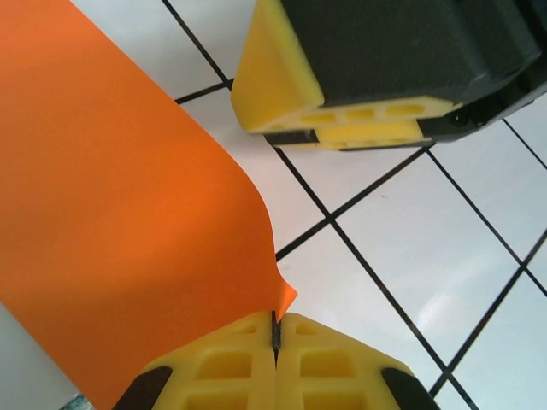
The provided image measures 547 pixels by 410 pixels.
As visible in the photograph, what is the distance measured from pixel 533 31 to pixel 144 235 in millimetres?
146

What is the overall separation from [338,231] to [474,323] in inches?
3.76

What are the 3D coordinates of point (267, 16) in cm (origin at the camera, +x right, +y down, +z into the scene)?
(-0.1, -4.8, 8.5)

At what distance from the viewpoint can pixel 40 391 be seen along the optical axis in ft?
0.396

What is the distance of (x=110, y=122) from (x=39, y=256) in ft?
0.226

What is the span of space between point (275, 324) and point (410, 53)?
0.070 m

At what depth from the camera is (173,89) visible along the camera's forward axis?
0.187 metres

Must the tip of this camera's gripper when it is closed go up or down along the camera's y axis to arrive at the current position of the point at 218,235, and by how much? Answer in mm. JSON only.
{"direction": "up", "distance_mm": 21}

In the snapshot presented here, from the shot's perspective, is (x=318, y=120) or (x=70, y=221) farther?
(x=70, y=221)

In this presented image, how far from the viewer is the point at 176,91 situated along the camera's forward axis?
0.187 m

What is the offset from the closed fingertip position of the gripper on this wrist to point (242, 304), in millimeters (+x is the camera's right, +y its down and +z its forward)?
(-15, 10, 61)

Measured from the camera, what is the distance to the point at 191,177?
16.7 centimetres

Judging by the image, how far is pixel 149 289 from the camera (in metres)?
0.142

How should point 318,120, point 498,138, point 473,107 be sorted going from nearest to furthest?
point 318,120
point 473,107
point 498,138

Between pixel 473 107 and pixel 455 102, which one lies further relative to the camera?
pixel 473 107

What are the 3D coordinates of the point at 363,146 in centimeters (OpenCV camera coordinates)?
(3.8, -2.5, 14.1)

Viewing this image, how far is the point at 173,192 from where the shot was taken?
0.529ft

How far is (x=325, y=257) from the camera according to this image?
178 mm

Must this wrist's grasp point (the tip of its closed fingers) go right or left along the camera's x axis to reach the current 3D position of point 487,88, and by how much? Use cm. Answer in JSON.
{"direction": "right", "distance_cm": 5.0}

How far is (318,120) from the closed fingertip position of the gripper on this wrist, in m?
0.062

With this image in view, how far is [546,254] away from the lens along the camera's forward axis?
0.233 m

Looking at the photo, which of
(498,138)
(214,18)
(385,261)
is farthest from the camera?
(498,138)

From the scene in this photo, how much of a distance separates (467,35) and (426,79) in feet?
0.039

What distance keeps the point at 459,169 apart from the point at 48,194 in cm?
24.7

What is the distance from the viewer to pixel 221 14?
22.1 cm

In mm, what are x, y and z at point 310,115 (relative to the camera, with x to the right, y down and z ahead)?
(11, -25, 94)

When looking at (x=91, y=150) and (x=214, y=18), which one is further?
(x=214, y=18)
